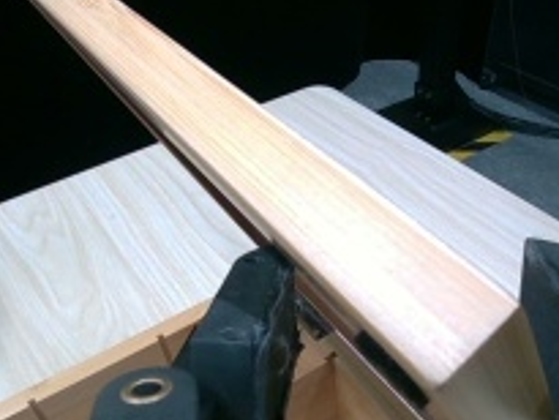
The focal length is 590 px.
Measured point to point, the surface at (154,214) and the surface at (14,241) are 11.9 cm apart.
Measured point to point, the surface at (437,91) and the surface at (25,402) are 156.5 cm apart.
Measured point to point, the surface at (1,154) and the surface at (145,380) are 120.9 cm apart.
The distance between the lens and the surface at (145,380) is 7.0 cm.
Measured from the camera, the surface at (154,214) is 55.5 cm away.
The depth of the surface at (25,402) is 31.3 cm.
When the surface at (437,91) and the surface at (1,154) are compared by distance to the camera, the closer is the surface at (1,154).
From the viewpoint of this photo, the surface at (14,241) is 54.8 cm away.
